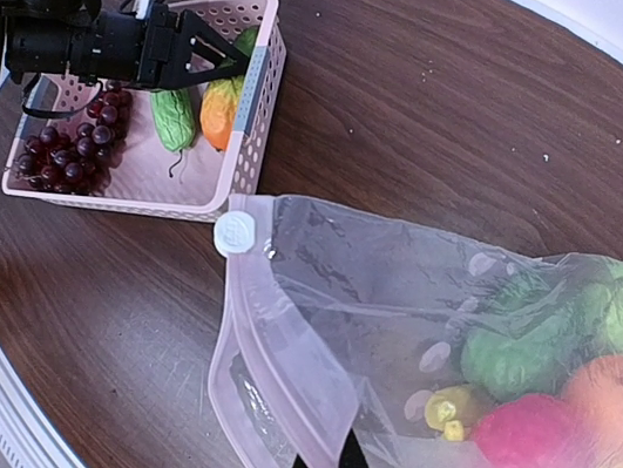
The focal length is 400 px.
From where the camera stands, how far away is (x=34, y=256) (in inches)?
16.55

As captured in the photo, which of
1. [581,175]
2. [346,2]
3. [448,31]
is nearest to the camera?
[581,175]

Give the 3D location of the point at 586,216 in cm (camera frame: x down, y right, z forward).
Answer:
(-1.5, 24.1, 29.2)

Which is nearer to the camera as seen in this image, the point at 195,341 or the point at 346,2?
the point at 195,341

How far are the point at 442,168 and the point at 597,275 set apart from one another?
168mm

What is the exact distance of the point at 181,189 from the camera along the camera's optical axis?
0.380m

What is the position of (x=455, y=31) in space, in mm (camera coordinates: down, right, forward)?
(-209, 146, 354)

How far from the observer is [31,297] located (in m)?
0.410

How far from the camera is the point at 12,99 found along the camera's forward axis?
50.7 cm

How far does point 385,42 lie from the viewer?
14.47 inches

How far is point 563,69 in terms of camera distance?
0.321m

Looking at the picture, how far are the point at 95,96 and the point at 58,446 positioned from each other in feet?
1.353

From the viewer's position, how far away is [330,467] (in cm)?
7.2

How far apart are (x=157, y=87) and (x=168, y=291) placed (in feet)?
0.624

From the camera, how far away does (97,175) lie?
389 millimetres

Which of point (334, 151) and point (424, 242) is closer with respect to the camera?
point (424, 242)

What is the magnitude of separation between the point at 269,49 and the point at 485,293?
272 millimetres

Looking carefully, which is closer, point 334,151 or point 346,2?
point 334,151

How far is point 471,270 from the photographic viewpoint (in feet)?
1.020

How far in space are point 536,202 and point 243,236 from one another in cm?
27.8

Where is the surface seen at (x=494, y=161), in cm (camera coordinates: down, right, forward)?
(-6.4, 16.0, 32.1)

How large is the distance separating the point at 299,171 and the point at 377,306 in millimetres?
138

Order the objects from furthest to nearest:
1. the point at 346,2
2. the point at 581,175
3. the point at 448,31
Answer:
the point at 346,2
the point at 448,31
the point at 581,175
